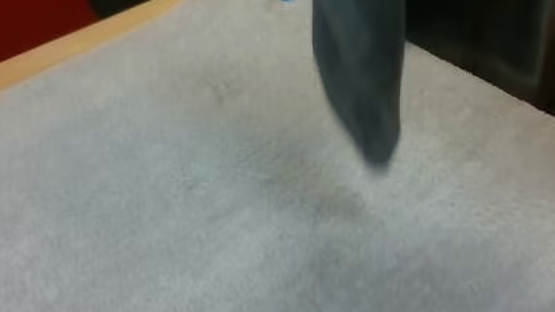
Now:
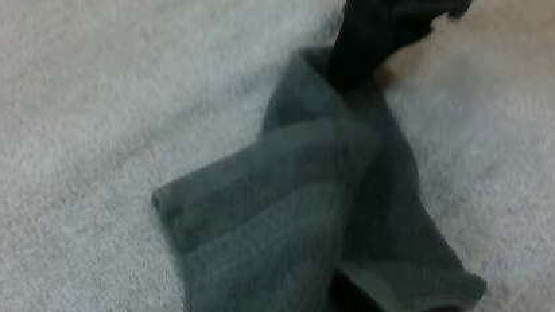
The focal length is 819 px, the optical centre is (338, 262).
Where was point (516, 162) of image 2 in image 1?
out of view
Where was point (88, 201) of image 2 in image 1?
out of view
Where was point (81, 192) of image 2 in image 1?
out of view
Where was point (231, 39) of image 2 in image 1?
[273, 241]
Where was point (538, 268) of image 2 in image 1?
out of view
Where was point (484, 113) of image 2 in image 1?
[504, 293]
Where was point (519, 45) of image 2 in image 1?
[533, 229]
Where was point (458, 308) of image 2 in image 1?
out of view
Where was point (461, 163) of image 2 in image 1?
out of view
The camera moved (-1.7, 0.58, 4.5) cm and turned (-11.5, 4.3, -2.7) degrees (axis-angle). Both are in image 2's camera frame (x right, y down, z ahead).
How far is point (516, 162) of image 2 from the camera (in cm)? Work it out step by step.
Match in image 1: out of view, so can't triangulate
Depth ≈ 47.3 cm
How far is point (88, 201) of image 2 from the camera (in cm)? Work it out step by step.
Match in image 1: out of view, so can't triangulate
Depth ≈ 42.0 cm
